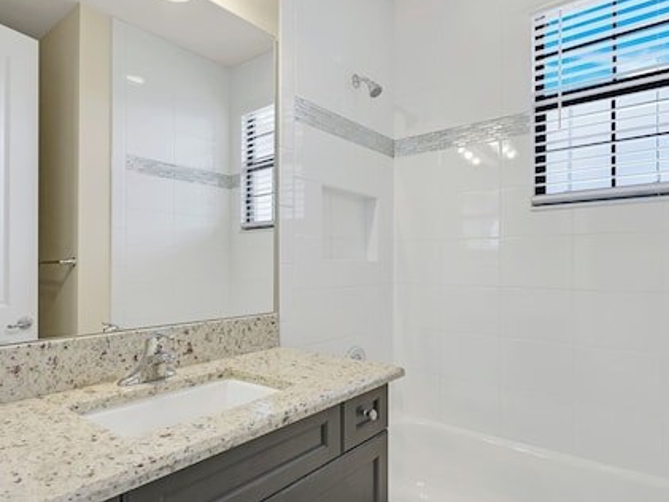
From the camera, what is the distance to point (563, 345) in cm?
177

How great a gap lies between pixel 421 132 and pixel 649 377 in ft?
4.94

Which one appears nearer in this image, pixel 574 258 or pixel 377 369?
pixel 377 369

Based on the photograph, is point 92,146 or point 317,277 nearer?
point 92,146

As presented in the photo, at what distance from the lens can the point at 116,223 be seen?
1.28 metres

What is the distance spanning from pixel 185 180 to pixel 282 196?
1.25 ft

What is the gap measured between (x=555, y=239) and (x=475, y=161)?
524 millimetres

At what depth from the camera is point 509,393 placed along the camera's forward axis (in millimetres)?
1914

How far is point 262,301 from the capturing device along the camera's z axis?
1.66 m

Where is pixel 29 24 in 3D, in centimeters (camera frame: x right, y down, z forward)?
(-72, -54, 112)

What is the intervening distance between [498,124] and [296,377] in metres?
1.48

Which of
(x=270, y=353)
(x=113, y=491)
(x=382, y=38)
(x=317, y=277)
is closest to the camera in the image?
(x=113, y=491)

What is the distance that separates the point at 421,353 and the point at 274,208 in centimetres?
112

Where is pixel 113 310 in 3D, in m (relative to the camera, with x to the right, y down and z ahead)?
(-0.61, 0.17, 1.25)

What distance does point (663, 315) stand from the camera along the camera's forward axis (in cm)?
154

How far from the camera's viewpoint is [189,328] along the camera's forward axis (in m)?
1.39

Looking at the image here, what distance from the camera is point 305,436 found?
39.4 inches

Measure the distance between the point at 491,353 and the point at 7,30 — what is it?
201 centimetres

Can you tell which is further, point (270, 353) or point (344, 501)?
point (270, 353)

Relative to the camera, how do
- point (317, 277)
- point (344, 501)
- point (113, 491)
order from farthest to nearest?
point (317, 277) > point (344, 501) > point (113, 491)

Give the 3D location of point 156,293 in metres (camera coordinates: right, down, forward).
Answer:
(-0.53, 0.13, 1.35)

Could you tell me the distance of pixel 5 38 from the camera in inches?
43.0

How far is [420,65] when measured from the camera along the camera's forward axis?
7.49 feet
